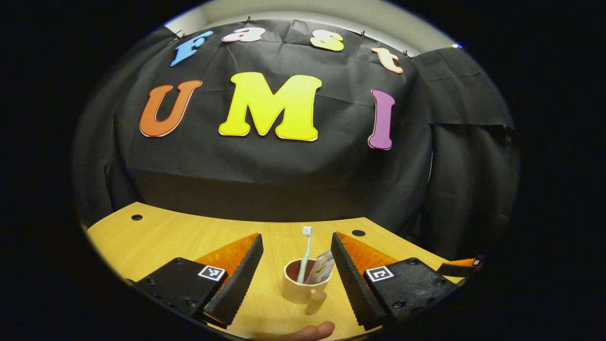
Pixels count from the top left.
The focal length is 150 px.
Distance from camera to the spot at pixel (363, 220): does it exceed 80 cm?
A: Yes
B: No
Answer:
B
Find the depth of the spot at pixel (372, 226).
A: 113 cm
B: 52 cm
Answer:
B
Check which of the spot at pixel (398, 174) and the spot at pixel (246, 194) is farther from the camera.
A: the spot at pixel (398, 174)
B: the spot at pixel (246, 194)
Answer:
A
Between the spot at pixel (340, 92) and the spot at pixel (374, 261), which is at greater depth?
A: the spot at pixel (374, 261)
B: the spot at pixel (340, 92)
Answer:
B
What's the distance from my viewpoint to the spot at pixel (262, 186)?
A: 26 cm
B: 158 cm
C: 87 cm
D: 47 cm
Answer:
D
